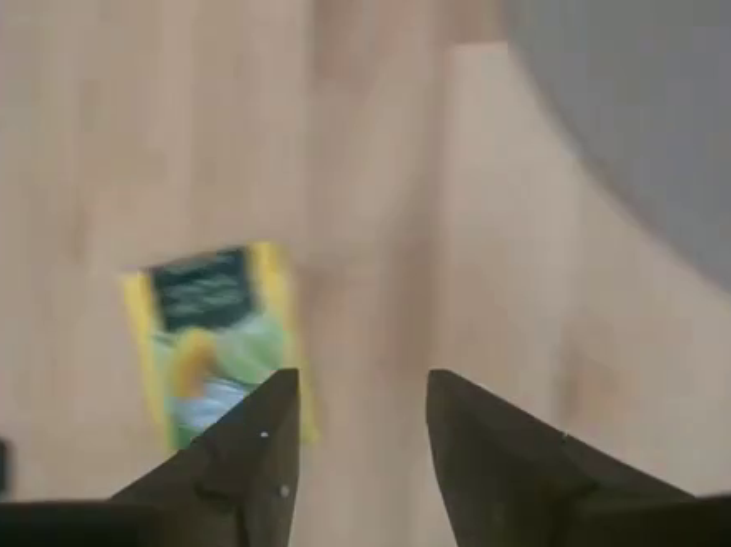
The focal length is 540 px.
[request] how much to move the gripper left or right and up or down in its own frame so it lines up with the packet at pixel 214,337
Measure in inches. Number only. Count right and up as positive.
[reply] -2.0, -1.2
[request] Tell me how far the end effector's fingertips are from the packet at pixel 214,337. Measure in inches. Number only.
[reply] 4.5
